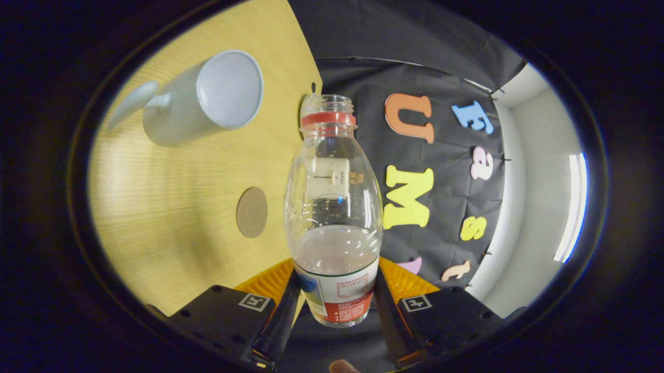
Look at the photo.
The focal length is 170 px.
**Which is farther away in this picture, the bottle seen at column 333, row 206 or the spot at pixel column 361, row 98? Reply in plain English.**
Of the bottle seen at column 333, row 206 and the spot at pixel column 361, row 98, the more distant from the viewpoint is the spot at pixel column 361, row 98.

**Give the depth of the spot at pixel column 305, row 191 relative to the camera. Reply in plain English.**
The spot at pixel column 305, row 191 is at a depth of 9.0 cm.

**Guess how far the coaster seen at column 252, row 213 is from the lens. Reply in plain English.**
From where the picture was taken, the coaster seen at column 252, row 213 is about 27.7 cm away.

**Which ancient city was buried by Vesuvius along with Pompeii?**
Herculaneum

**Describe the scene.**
A gripper holds a clear bottle in front of a light wooden table with a pale cup and a round brown disc on it. Behind it, colourful letters are fixed to a black cloth backdrop. A bright light shows at the right.

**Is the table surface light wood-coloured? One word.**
Yes

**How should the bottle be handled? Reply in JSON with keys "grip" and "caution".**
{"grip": "hold gently around the body", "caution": "keep it upright, since the top is open"}

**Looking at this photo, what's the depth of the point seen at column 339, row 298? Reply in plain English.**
As far as I can tell, the point seen at column 339, row 298 is 9.3 cm from the camera.

